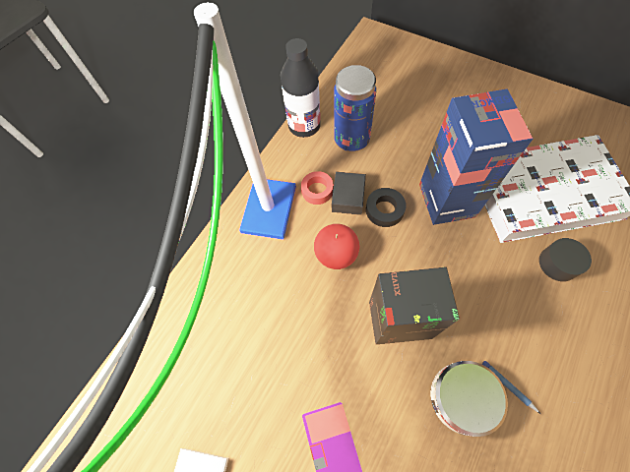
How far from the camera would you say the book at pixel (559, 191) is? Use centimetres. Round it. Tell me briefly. Measured from the camera, the book at pixel (559, 191) is 58 cm away.
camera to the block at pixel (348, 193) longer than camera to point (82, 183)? Nope
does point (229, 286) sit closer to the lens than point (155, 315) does Nope
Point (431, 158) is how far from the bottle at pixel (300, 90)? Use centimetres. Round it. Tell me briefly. Going straight from the bottle at pixel (300, 90) to point (431, 158) covers 22 cm.
